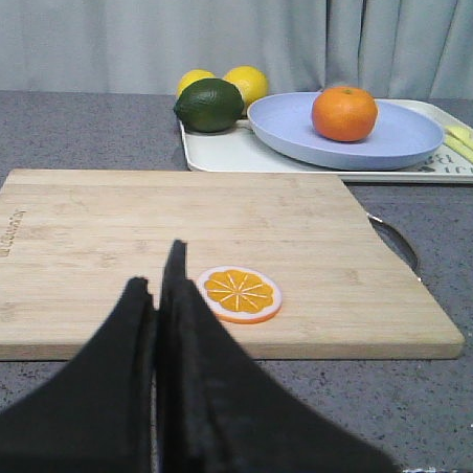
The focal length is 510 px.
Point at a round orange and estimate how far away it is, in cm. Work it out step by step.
Pixel: (345, 111)
Endpoints: (341, 140), (348, 87)
Span in the image = sqrt((348 - 341)**2 + (140 - 87)**2) = 53 px
Physical span ~ 6.5 cm
Depth = focal length * physical span / span in the image = 510 * 6.5 / 53 = 62.5 cm
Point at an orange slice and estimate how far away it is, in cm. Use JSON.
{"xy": [239, 294], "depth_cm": 34.3}
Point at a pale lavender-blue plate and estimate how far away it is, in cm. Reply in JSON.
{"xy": [406, 137], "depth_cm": 63.5}
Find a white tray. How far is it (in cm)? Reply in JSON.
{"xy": [235, 149], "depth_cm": 62.0}
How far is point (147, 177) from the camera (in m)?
0.505
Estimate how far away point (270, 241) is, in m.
0.411
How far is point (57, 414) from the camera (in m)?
0.065
